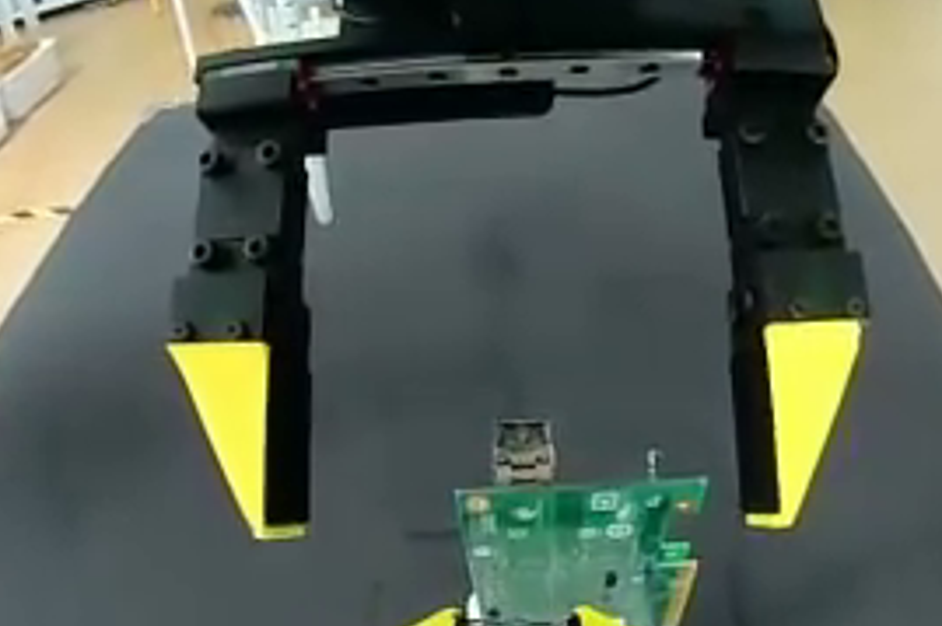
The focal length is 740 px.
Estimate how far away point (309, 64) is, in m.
0.143
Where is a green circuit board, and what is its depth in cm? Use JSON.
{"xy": [558, 550], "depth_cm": 20.3}
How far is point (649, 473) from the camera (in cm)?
36.0
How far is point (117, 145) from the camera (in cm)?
224.4
